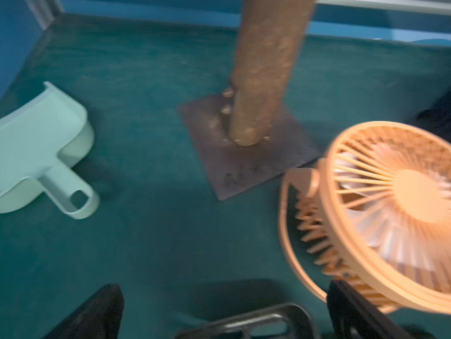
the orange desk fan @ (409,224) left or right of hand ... right
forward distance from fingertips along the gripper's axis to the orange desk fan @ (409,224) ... 2 in
